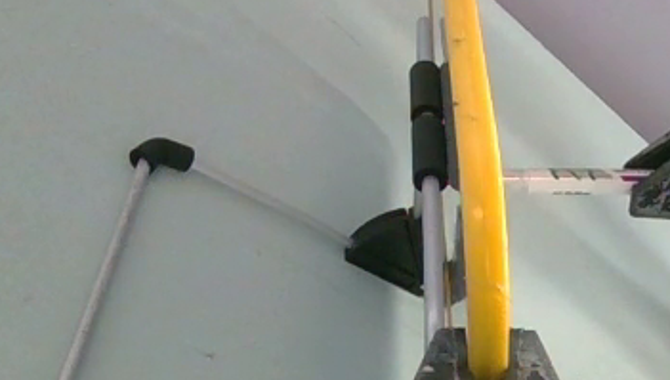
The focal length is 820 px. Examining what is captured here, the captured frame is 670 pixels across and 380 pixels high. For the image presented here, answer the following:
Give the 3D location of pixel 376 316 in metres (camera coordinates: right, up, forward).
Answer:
(0.020, -0.056, 0.366)

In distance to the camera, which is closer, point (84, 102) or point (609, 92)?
point (84, 102)

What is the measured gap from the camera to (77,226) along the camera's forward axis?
309 mm

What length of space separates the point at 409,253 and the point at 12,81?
0.574 ft

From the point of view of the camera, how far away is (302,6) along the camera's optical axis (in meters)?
0.512

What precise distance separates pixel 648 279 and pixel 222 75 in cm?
32.9

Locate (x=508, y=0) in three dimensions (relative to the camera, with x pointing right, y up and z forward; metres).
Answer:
(0.163, 0.176, 0.762)

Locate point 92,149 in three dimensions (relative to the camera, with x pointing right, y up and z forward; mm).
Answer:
(-89, 14, 338)

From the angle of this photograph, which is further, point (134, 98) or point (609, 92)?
point (609, 92)

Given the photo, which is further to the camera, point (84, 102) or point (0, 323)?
point (84, 102)

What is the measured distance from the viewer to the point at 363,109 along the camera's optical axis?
18.76 inches

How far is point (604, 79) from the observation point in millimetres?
766

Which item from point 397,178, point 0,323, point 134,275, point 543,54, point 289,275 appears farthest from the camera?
point 543,54

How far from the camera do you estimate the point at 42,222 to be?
0.302 meters

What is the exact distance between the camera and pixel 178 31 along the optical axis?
16.58 inches

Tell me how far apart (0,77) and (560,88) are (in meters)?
0.484

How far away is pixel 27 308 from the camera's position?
27.7 cm

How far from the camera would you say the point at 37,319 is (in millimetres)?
276

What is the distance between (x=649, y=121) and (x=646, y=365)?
361 millimetres

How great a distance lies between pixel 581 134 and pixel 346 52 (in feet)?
0.810

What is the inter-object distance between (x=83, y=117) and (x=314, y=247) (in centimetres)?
10.5

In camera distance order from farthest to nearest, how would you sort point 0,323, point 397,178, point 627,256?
point 627,256 > point 397,178 > point 0,323

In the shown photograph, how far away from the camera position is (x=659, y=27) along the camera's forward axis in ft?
2.385
